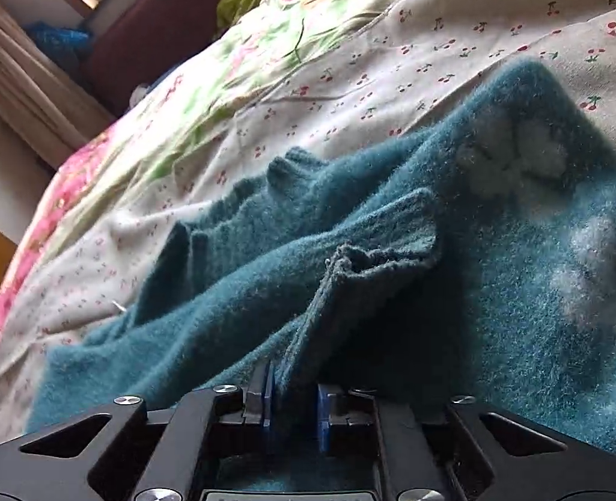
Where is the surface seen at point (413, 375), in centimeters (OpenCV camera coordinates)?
(3.5, 4.0, 13.9)

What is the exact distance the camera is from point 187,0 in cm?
172.1

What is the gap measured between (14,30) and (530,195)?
2.47m

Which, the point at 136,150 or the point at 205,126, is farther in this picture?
the point at 136,150

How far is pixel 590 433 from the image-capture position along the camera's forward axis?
9.5cm

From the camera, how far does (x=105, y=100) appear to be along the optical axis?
2050 millimetres

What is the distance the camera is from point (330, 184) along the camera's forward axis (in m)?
0.24

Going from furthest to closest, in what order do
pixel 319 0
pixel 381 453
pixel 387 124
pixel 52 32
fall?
1. pixel 52 32
2. pixel 319 0
3. pixel 387 124
4. pixel 381 453

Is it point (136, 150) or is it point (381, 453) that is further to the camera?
point (136, 150)

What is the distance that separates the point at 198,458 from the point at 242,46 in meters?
0.82

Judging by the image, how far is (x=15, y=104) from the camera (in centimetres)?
187.2

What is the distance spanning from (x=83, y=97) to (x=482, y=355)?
233.5cm

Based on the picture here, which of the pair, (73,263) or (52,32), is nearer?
(73,263)

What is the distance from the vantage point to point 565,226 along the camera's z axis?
0.14m

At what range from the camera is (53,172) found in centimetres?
218.5

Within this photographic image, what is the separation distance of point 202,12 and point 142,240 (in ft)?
5.64

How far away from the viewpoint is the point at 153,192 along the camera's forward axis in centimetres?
49.4

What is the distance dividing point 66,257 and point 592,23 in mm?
607

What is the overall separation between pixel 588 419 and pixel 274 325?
0.361 feet

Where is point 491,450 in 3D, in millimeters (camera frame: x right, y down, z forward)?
(31, 33, 66)

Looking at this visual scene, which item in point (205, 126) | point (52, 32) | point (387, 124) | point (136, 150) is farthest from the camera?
point (52, 32)

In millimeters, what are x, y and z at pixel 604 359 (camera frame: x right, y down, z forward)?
(85, 30, 105)

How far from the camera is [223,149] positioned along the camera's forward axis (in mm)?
426
